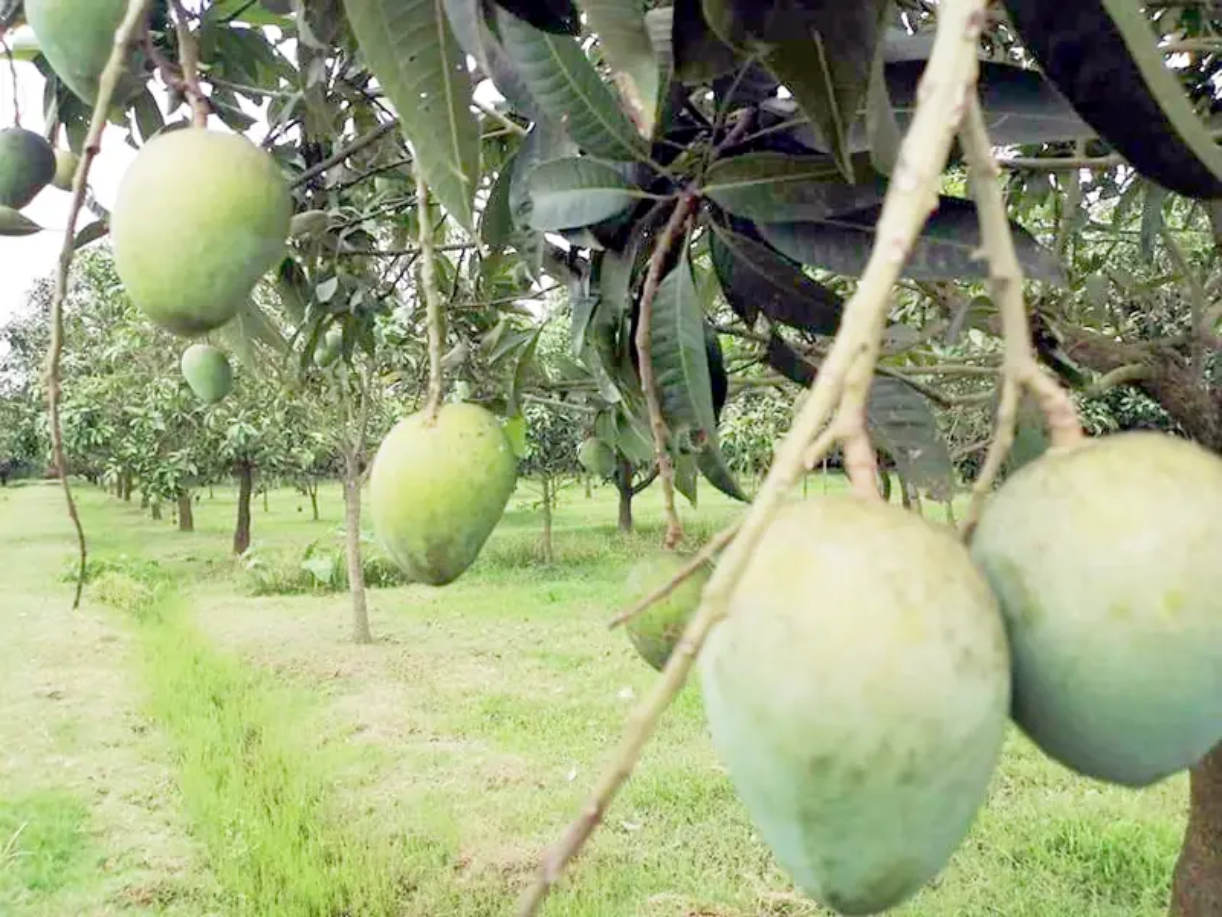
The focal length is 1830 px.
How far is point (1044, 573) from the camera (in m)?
0.719
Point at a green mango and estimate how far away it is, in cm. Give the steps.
Pixel: (197, 226)
Opposite edges: (167, 329), (226, 133)
Apparent size = sqrt((226 - 167)^2 + (329 - 133)^2) = 205 px
Physical size ≈ 10.7 cm
Distance from the camera = focal length * physical size / apparent size = 1830 * 10.7 / 205 = 95.5 cm
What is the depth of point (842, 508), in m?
0.712
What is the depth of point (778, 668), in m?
0.688
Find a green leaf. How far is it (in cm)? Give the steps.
Pixel: (926, 255)
Opposite edges: (761, 234), (1057, 259)
Apparent size = sqrt((1057 - 761)^2 + (259 - 234)^2) = 297 px
Physical size ≈ 16.0 cm
Distance from the camera = focal length * physical size / apparent size = 1830 * 16.0 / 297 = 98.6 cm
